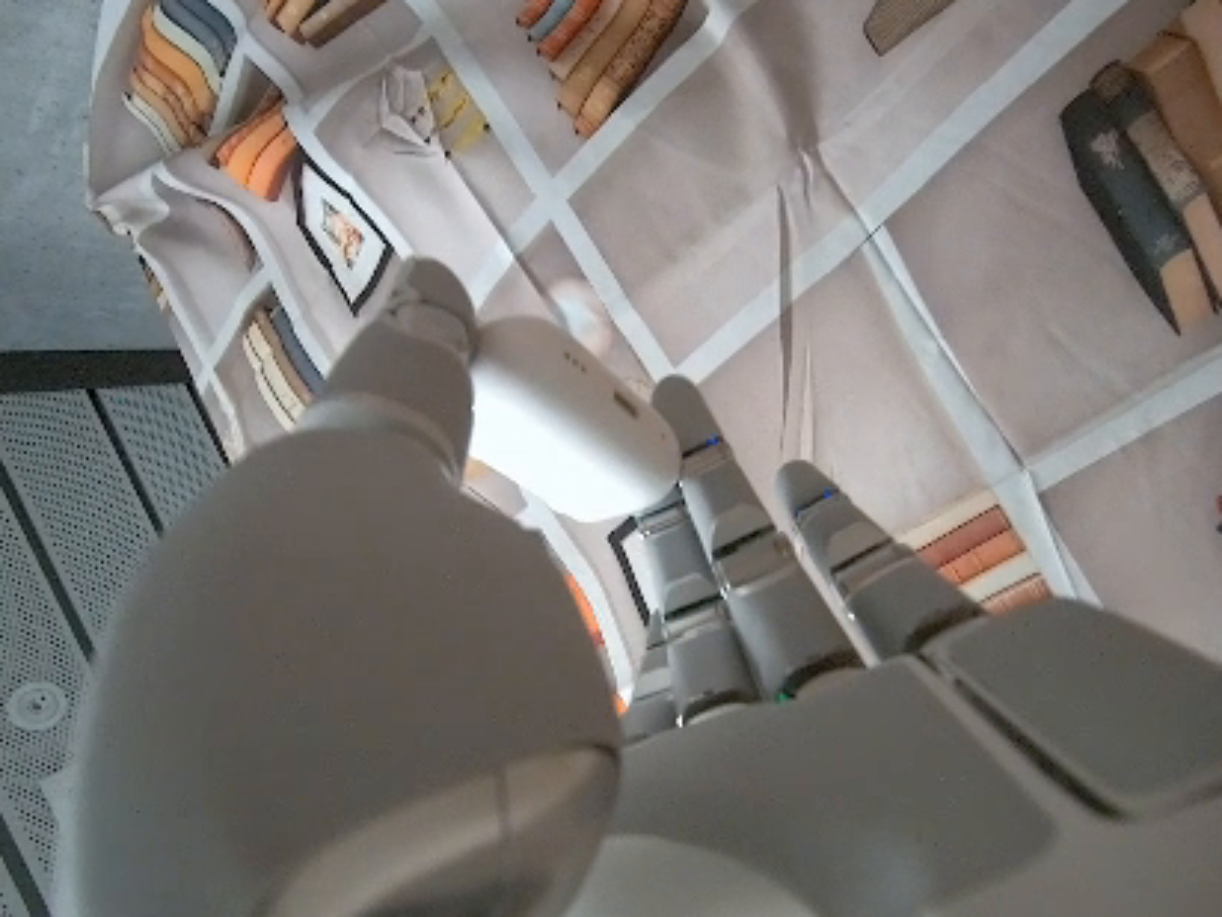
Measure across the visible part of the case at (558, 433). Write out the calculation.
Real size ≈ 2.9 cm
Edges: (522, 488), (603, 368)
Size in the image = √((603 − 522)² + (488 − 368)²) = 145 px
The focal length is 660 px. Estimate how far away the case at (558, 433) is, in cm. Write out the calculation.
Depth = focal length × real size ÷ size in the image = 660 × 2.9 ÷ 145 = 13.2 cm
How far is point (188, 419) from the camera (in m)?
1.463
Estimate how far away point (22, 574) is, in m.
1.113
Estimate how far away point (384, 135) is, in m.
0.512
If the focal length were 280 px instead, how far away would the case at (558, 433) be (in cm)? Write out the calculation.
Depth = focal length × real size ÷ size in the image = 280 × 2.9 ÷ 145 = 5.6 cm
